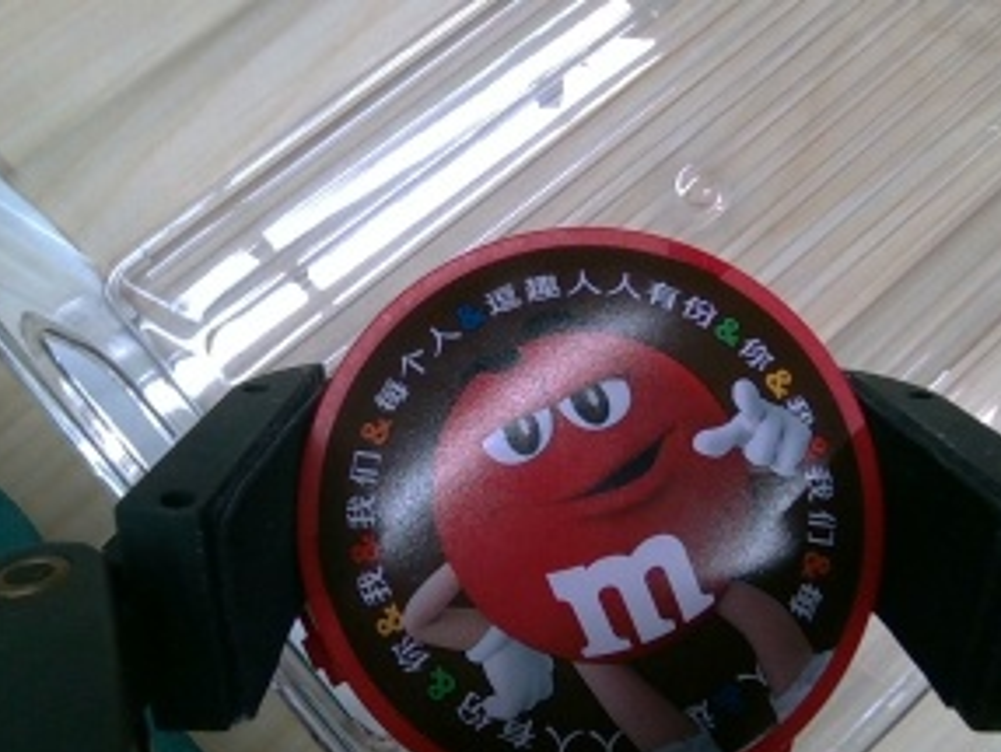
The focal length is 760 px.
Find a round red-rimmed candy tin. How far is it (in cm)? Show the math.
Pixel: (593, 473)
Opposite edges: (302, 522), (880, 522)
Span in pixels = 880 - 302 = 578 px
Physical span ≈ 5.8 cm
Distance from the camera = focal length · physical span / span in pixels = 760 · 5.8 / 578 = 7.6 cm
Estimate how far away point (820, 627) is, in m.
0.07
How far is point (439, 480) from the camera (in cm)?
7.5
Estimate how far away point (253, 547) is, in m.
0.07
